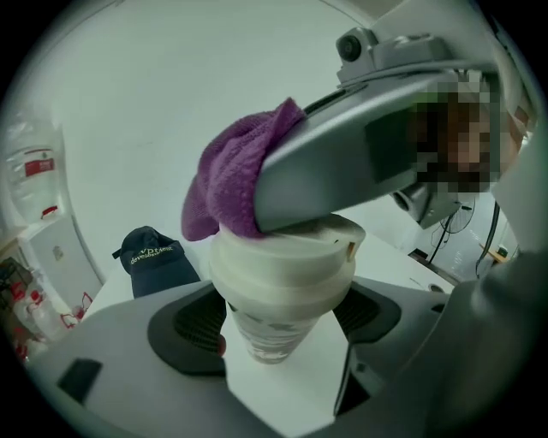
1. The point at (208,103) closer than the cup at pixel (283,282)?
No
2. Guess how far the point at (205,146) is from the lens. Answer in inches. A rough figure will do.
15 inches
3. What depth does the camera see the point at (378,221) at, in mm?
636 millimeters
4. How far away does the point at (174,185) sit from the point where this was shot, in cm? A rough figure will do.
38 centimeters
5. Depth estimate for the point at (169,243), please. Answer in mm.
287 millimeters
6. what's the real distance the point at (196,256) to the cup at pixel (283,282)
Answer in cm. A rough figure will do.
32 centimeters
